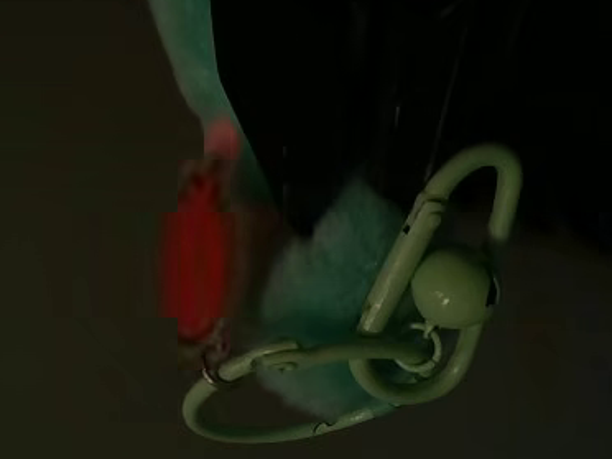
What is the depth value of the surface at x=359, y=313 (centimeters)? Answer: 8.3 cm.
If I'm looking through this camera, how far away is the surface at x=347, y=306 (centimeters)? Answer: 8.5 cm.
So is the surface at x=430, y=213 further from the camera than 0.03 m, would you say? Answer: Yes.
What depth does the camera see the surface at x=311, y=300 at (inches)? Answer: 3.4 in.
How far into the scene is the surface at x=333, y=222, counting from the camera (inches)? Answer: 3.4 in.
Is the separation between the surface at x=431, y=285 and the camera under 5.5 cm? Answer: No.
